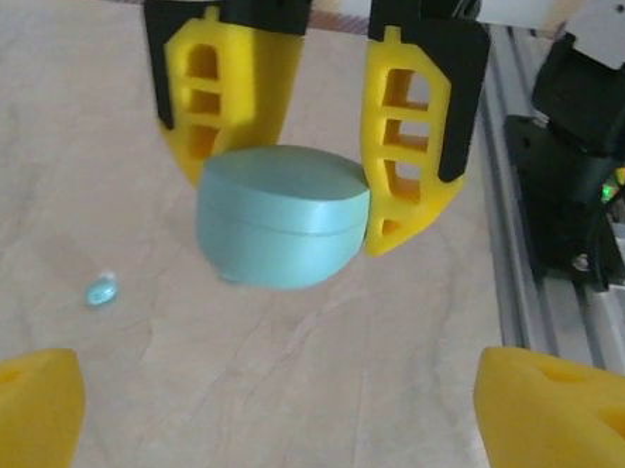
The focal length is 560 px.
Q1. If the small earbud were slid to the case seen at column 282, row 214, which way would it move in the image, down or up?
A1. up

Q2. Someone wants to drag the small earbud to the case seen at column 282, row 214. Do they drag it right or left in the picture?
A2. right

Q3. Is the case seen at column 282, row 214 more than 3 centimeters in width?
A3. Yes

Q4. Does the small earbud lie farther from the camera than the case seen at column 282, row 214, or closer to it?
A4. farther

